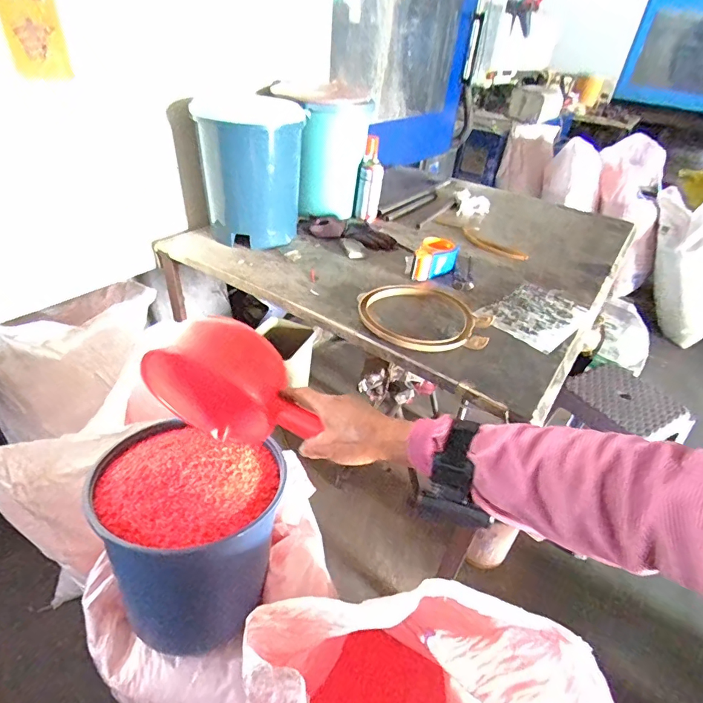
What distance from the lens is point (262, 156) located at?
3.315 ft

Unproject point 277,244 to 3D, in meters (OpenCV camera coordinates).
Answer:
(-0.190, -0.278, 1.150)

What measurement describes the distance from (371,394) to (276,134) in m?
0.69

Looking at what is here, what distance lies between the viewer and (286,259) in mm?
1059

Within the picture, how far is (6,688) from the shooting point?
103.4cm

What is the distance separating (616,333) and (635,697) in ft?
4.71

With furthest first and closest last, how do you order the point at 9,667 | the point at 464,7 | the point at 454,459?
the point at 464,7, the point at 9,667, the point at 454,459

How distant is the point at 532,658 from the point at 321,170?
1166mm

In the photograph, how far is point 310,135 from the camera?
1147 millimetres

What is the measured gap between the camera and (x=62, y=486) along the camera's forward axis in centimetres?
70.0

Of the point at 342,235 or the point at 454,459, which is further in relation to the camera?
the point at 342,235

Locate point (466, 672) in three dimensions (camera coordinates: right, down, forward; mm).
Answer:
(163, 456, 631)

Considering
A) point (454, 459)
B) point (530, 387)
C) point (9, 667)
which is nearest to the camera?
point (454, 459)

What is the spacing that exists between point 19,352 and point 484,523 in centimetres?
98.6

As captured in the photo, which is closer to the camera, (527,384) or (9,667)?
(527,384)

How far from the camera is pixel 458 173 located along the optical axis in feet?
8.85

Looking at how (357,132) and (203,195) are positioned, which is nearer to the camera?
(203,195)

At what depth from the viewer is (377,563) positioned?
52.04 inches

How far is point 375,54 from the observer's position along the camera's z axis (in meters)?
1.62

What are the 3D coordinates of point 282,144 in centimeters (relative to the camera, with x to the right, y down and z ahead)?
(-16.4, -49.4, 105.8)

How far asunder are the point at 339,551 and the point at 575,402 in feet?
2.69

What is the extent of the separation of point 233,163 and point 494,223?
0.83m

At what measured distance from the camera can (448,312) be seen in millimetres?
938
